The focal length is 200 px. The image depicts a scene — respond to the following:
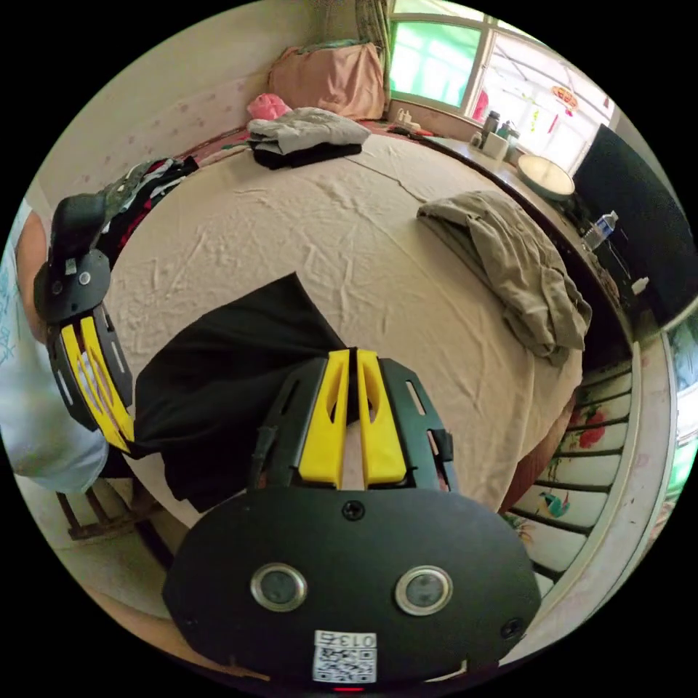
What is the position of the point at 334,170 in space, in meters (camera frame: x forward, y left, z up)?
(0.416, 0.041, 0.492)

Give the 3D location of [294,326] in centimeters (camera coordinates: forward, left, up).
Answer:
(24.7, 6.9, 3.4)

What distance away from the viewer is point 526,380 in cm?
24.6

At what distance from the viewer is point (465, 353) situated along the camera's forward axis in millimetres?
264

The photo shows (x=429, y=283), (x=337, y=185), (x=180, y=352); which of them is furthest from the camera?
(x=337, y=185)

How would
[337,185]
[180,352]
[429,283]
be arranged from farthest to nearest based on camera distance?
[337,185]
[429,283]
[180,352]

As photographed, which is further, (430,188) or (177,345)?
(430,188)

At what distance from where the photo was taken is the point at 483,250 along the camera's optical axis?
0.907 feet

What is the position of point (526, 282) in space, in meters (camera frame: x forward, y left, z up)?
(0.267, -0.317, 0.126)

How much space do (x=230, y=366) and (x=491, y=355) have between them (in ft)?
1.204

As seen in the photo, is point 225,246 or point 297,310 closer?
point 297,310

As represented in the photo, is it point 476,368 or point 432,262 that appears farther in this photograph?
point 432,262

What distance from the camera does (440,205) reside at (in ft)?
0.987

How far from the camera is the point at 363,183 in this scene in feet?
1.292

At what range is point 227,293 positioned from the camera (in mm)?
276

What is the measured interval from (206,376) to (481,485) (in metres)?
0.389

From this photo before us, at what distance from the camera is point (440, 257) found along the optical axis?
322 mm

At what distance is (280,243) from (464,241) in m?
0.337

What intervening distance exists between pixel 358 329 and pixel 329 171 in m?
0.477

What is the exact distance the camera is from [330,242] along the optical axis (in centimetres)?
31.7

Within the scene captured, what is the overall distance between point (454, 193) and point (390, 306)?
47.1cm

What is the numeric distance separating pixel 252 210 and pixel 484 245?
0.462 metres

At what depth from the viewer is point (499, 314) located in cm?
29.1
